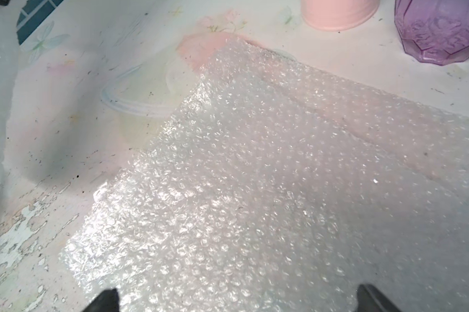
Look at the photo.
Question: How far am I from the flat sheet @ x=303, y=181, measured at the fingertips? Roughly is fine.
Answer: Around 17 cm

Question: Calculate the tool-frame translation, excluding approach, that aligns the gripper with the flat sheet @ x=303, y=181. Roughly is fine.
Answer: 6 cm to the right, 6 cm down

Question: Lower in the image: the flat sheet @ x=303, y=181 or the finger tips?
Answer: The finger tips

